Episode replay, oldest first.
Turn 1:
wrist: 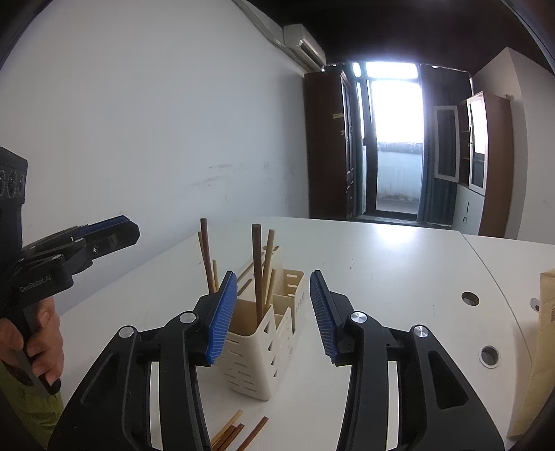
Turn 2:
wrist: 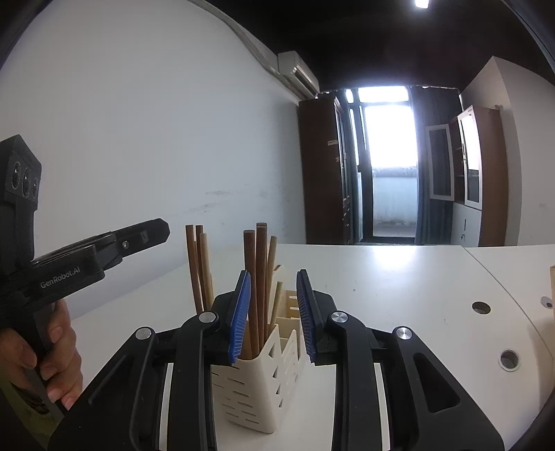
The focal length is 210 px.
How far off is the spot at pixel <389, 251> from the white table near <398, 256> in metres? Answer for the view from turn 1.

0.04 metres

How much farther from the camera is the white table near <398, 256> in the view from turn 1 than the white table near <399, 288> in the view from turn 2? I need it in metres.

0.10 metres

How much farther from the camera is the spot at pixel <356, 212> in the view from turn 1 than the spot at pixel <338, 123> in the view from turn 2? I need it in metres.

0.99 metres

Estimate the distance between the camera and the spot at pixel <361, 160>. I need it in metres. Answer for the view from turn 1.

2.82 metres

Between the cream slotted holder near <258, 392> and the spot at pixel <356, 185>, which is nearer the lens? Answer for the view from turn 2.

the cream slotted holder near <258, 392>

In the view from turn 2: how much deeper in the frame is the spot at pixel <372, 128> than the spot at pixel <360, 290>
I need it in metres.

2.20 metres

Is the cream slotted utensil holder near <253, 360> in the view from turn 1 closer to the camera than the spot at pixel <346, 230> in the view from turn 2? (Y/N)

Y

